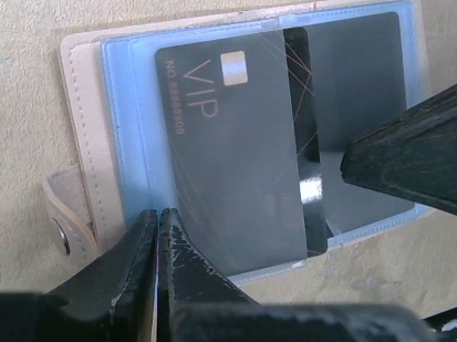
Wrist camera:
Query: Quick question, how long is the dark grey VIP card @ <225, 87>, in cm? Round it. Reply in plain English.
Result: It's 9 cm long.
